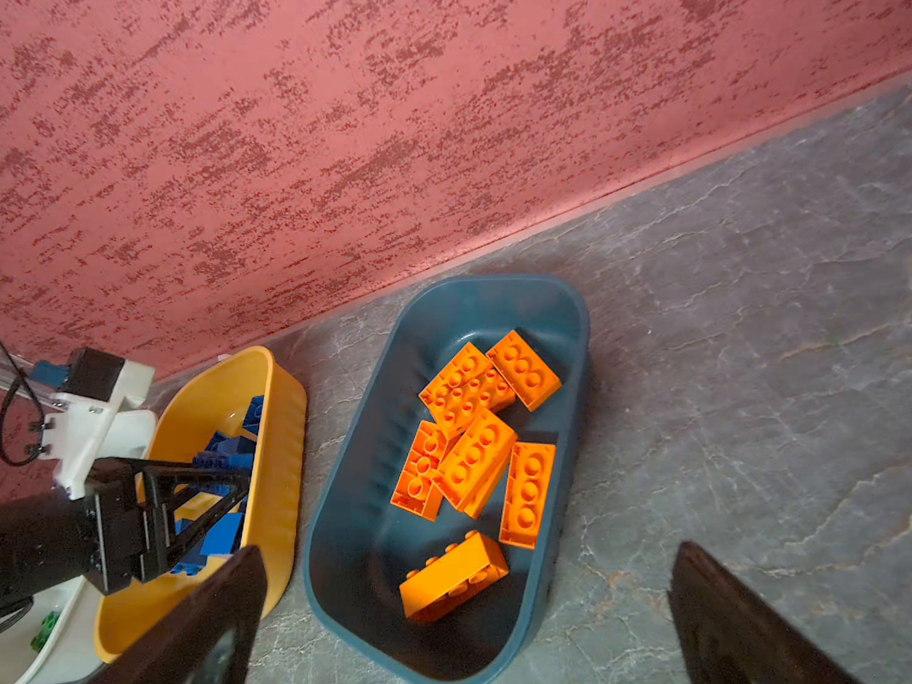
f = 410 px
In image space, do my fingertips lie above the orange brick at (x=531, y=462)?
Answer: No
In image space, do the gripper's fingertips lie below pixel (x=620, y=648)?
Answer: No
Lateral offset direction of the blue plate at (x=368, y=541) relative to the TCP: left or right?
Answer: Left
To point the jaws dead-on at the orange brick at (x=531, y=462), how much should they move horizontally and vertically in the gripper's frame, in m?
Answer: Right 0.053 meters, then down 0.121 meters
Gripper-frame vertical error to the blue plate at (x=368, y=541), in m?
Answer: Down 0.190 meters
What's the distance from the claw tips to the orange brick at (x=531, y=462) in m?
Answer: 0.210 meters
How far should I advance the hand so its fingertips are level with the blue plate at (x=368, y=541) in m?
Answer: 0.158 meters
